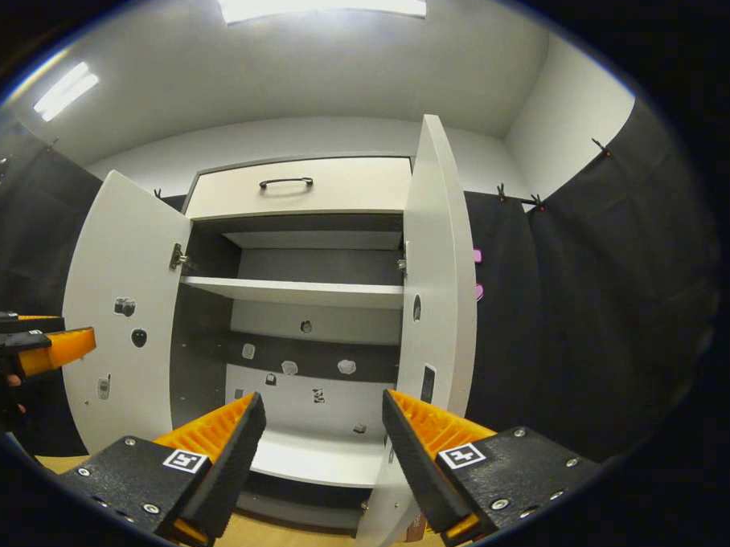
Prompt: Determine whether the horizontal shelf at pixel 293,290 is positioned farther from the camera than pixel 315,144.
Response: Nope.

